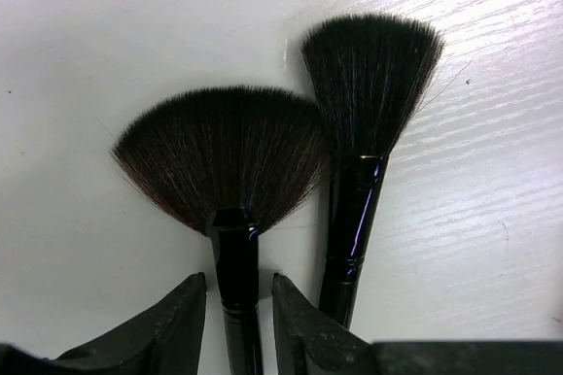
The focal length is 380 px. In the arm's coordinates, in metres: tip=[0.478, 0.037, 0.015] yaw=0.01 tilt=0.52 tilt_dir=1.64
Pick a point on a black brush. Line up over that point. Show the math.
Black brush: at (369, 62)
Spot straight below the gripper: (238, 280)
Gap right in the picture ~ 0.042 m
Gap up in the picture ~ 0.077 m
Picture right, in the arm's axes = (cos(yaw), sin(yaw)) = (cos(0.01), sin(0.01)) = (1.000, 0.010)
Picture up, in the arm's axes = (-sin(yaw), cos(yaw)) = (-0.010, 1.000)
Move = gap right * picture right + gap up * picture up = 0.042 * (1.000, 0.010) + 0.077 * (-0.010, 1.000) = (0.041, 0.077) m
New position = tip + move = (0.478, 0.037) + (0.041, 0.077) = (0.519, 0.114) m
Distance to move = sqrt(0.041**2 + 0.077**2) = 0.087 m
Lined up already (within 0.02 m)? 0.087 >= 0.02, so no
